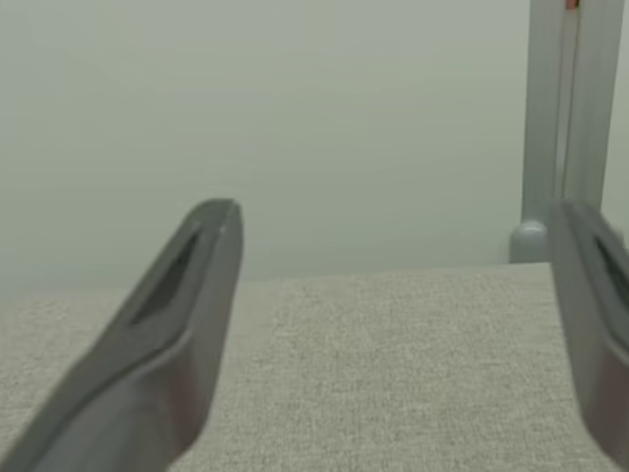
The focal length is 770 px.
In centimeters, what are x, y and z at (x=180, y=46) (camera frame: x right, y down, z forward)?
(-11.5, -16.5, 66.6)

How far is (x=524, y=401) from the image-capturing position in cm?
32.1

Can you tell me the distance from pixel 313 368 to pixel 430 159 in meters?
0.391

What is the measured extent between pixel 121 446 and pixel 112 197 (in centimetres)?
68.8

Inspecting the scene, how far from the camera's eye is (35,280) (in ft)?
2.550

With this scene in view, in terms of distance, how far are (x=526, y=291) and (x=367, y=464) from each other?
161mm

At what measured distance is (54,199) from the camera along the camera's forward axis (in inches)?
29.05

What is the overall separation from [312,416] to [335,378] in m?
0.026

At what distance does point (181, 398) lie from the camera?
0.082 meters

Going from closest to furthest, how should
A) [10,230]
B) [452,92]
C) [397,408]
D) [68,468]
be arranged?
[68,468], [397,408], [452,92], [10,230]

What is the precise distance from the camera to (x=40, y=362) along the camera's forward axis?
1.271 ft

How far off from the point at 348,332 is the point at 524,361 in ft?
0.284

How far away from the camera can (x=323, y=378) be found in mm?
348

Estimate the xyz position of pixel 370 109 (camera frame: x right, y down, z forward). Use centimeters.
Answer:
(5.2, -11.5, 68.7)

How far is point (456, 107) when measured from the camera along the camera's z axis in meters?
0.683

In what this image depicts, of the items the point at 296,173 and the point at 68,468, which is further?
the point at 296,173

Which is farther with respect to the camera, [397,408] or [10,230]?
[10,230]

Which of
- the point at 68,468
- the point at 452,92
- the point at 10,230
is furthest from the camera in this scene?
the point at 10,230

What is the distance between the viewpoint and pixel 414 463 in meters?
0.296

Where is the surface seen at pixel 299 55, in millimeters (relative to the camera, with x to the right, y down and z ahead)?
(-12, -158, 666)

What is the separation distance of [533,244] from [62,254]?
1.496 ft

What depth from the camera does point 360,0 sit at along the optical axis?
641mm
